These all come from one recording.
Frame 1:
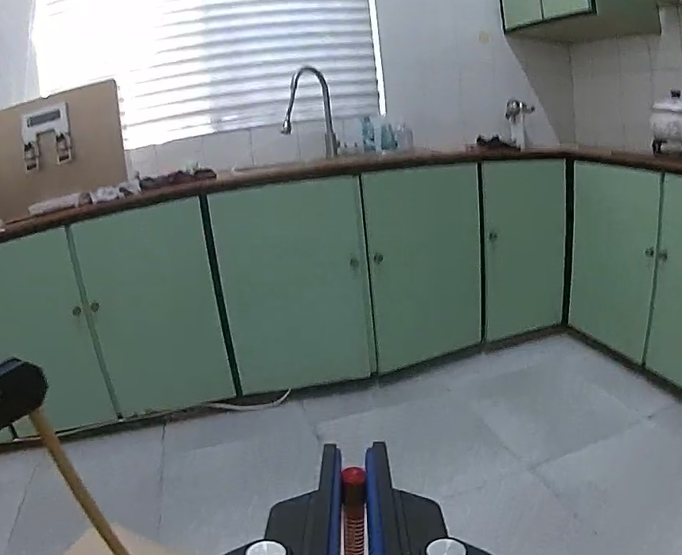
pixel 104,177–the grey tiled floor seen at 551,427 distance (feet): 5.5
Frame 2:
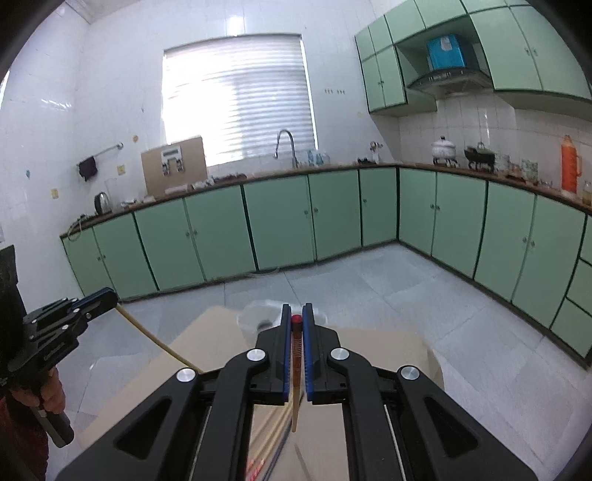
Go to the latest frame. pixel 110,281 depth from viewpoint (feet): 4.8
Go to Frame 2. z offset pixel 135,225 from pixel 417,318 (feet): 0.9
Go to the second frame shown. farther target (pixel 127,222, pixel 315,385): pixel 127,222
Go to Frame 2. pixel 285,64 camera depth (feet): 5.6
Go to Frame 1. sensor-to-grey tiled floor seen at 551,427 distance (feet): 4.4
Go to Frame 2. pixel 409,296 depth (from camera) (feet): 4.4
